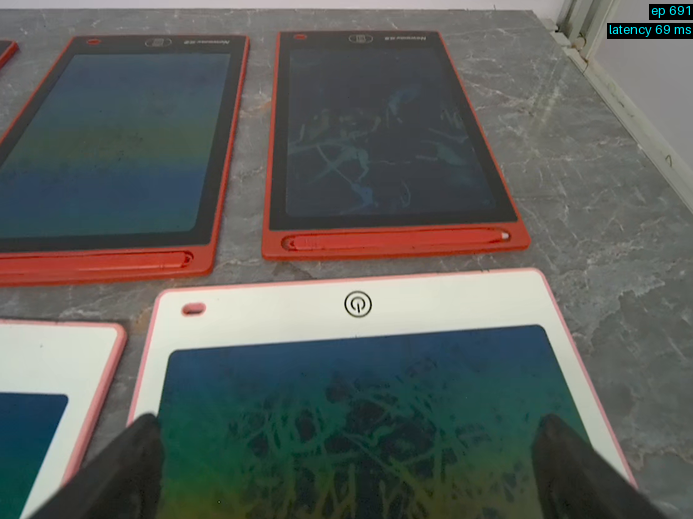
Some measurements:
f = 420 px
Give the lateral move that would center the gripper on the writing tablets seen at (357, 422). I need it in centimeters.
right: 0.5 cm
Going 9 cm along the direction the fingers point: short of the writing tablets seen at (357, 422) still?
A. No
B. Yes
A
